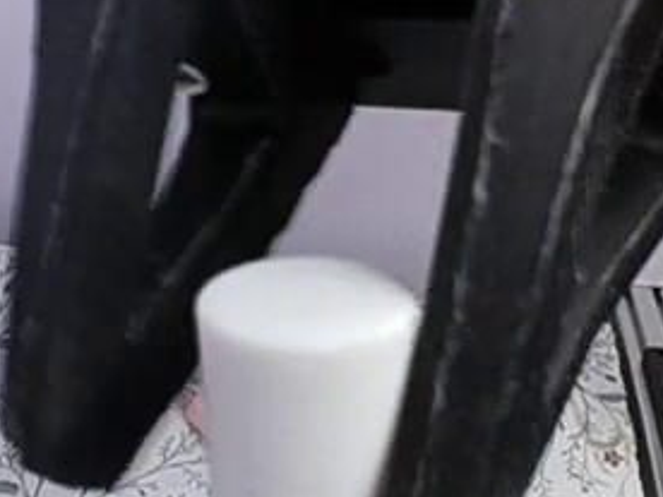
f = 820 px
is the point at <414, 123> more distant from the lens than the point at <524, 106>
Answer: yes
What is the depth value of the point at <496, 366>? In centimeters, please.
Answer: 5.9 cm
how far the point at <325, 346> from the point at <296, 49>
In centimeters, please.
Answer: 6.7 cm
